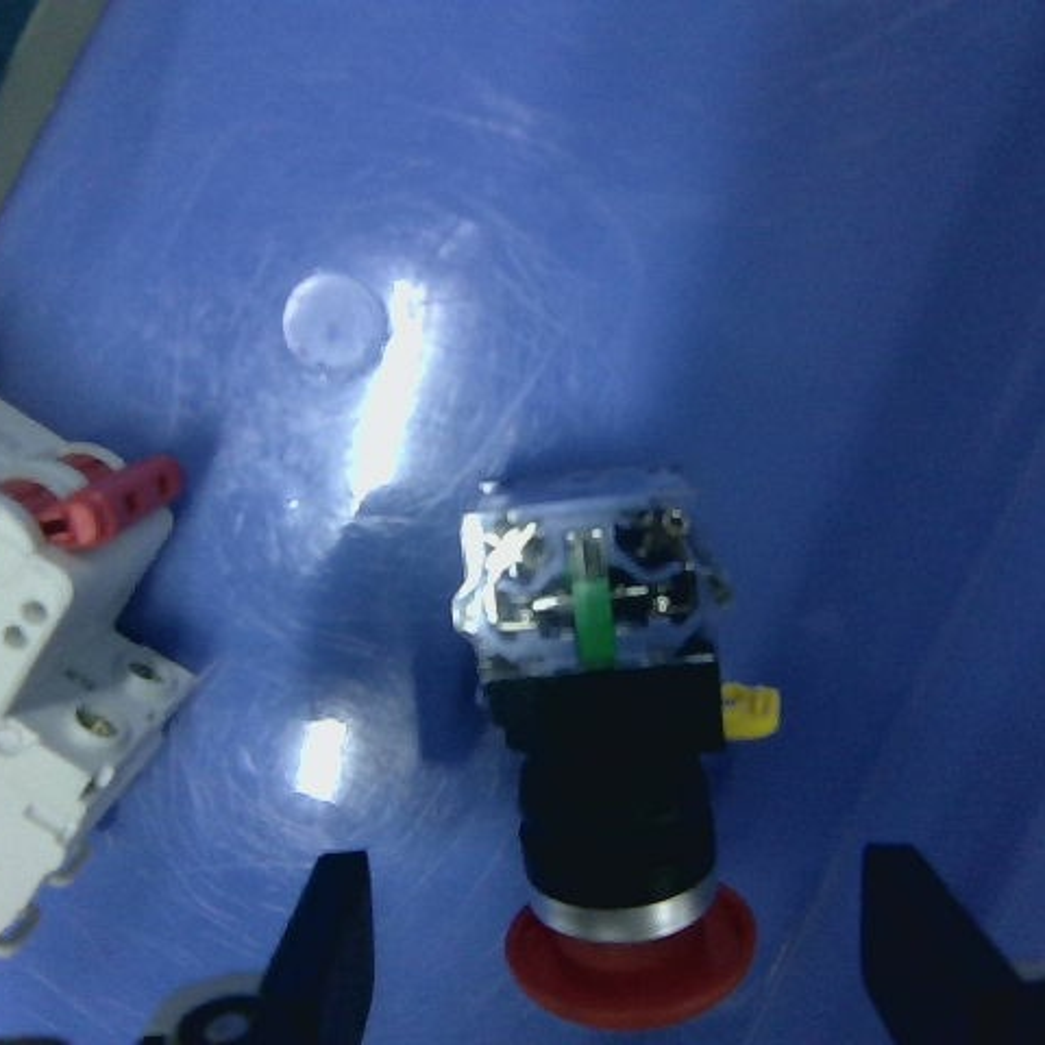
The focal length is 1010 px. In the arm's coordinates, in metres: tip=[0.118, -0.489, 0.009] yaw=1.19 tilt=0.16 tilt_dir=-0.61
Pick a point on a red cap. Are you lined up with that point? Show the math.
Red cap: pixel (654, 985)
Going straight down, the gripper lands at: (610, 887)
Offset right in the picture ≈ 0.005 m
Offset up in the picture ≈ -0.001 m
Picture right, in the arm's axes = (cos(yaw), sin(yaw)) = (cos(1.19), sin(1.19)) = (0.372, 0.928)
Picture up, in the arm's axes = (-sin(yaw), cos(yaw)) = (-0.928, 0.372)
Move = offset right · picture right + offset up · picture up = 0.005 · (0.372, 0.928) + (-0.001) · (-0.928, 0.372) = (0.003, 0.004) m
New position = tip + move = (0.118, -0.489) + (0.003, 0.004) = (0.121, -0.485) m
Distance to move = √(0.003² + 0.004²) = 0.005 m
Lined up (within 0.02 m)? 0.005 < 0.02, so yes
